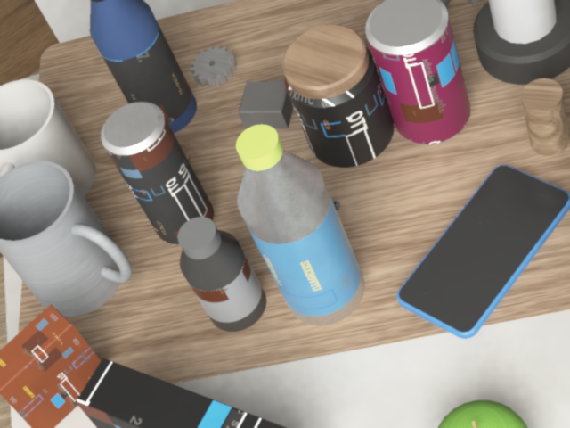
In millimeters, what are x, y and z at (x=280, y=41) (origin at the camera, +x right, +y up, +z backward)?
(-4, 161, -1233)

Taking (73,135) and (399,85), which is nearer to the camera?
(399,85)

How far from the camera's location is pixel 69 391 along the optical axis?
1041 mm

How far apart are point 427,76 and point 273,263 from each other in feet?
0.65

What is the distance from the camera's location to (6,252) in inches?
41.08

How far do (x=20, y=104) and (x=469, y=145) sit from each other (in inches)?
15.71

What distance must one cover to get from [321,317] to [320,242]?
91mm

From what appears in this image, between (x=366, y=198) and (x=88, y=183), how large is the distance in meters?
0.26

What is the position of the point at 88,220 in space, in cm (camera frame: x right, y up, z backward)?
(-15.8, -0.5, -106.3)

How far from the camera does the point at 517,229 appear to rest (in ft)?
3.39

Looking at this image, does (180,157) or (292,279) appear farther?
(180,157)

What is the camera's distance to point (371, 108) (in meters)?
1.08

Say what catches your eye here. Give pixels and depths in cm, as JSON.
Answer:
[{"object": "gear", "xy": [214, 67], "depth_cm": 122.1}, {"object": "mug", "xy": [64, 248], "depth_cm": 104.5}]

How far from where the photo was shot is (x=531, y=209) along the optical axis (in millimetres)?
1040

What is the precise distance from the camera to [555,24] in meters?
1.11

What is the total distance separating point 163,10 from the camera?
165.7 centimetres

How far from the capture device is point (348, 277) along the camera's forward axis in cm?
101.2

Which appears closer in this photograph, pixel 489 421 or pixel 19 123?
pixel 489 421
